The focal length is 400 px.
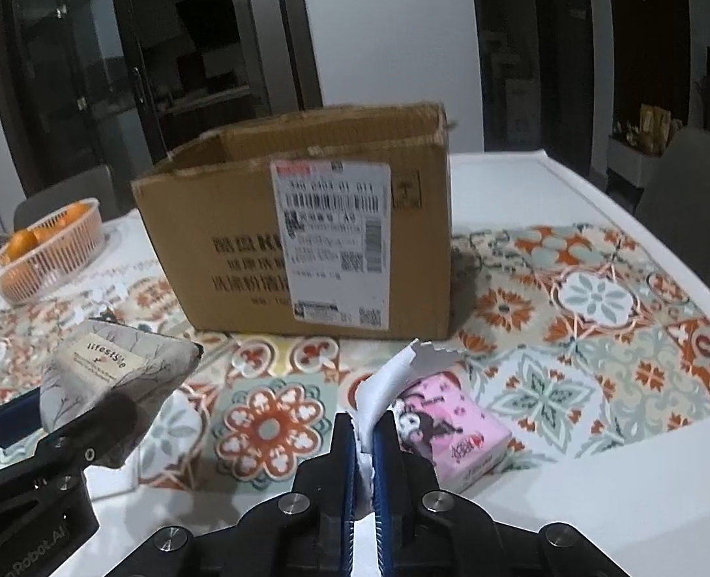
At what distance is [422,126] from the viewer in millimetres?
336

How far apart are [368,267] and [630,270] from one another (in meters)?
0.277

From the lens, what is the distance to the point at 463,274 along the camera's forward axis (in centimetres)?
36.8

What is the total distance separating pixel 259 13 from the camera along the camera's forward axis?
4.305 feet

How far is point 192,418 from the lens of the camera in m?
0.268

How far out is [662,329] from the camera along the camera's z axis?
26.5cm

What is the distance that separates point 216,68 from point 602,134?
10.774ft

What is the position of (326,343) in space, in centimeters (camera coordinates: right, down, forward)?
(-2.2, 4.3, 31.6)

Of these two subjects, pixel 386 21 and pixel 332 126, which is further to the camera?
pixel 386 21

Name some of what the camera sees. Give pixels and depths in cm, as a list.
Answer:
- pink tissue pack [447,429]: 20.0 cm

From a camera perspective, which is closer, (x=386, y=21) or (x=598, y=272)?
(x=598, y=272)

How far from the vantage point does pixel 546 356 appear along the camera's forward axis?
0.878 feet

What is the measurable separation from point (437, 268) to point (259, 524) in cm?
21.2

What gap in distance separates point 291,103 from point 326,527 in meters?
1.640

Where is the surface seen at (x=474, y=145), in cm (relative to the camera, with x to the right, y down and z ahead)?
(45.9, -56.3, 144.8)

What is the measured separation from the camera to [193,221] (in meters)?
0.275

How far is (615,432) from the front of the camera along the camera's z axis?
0.665ft

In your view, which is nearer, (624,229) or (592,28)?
(624,229)
